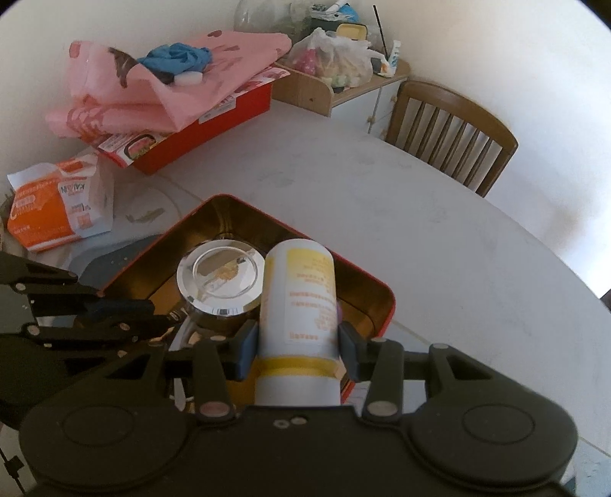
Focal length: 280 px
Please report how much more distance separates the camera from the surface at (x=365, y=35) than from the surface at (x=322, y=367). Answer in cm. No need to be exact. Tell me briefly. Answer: Just about 54 centimeters.
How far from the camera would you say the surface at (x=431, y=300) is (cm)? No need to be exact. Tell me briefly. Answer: Looks like 28 centimeters.
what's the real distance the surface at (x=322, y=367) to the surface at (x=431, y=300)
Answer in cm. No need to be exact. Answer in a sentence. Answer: My estimate is 21 centimeters.
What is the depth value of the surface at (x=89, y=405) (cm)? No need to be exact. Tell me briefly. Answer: Maybe 5 centimeters.
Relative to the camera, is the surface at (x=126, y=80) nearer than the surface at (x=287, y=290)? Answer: no
